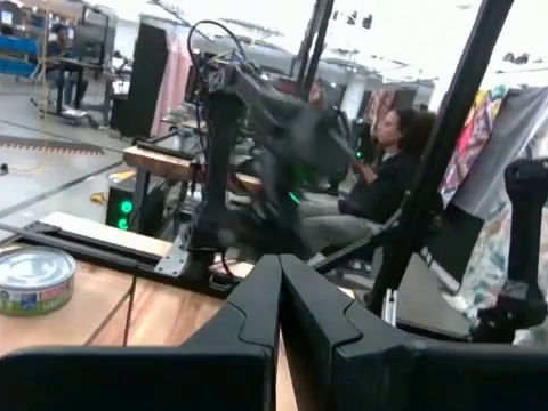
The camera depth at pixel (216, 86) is 0.66m.
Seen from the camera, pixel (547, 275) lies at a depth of 2.47m.
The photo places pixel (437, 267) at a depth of 3.73m.
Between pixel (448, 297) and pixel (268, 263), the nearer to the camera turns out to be pixel (268, 263).
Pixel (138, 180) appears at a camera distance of 1.84m.
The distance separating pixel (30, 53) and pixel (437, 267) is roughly 5.59m.
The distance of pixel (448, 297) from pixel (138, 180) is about 2.80m.
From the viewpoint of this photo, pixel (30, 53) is 4.66m away.
